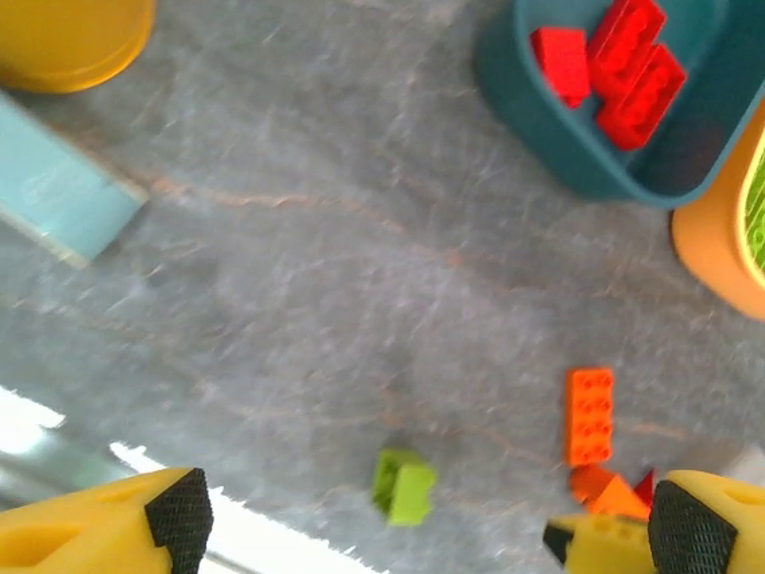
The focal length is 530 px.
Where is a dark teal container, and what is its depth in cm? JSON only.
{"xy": [734, 23], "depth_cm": 38.6}
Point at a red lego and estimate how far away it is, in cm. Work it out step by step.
Pixel: (617, 50)
Opposite edges: (598, 28), (647, 57)
Apparent size = sqrt((647 - 598)^2 + (57 - 28)^2) = 57 px
Actual size ≈ 3.7 cm
Distance from the camera = focal length * actual size / apparent size = 530 * 3.7 / 57 = 34.4 cm
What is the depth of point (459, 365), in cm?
32.3
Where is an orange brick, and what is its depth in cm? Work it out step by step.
Pixel: (590, 385)
Opposite edges: (587, 464), (590, 369)
Apparent size = sqrt((590 - 587)^2 + (464 - 369)^2) = 95 px
Actual size ≈ 6.2 cm
Distance from the camera = focal length * actual size / apparent size = 530 * 6.2 / 95 = 34.6 cm
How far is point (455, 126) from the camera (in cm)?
31.7
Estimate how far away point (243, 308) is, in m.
0.272
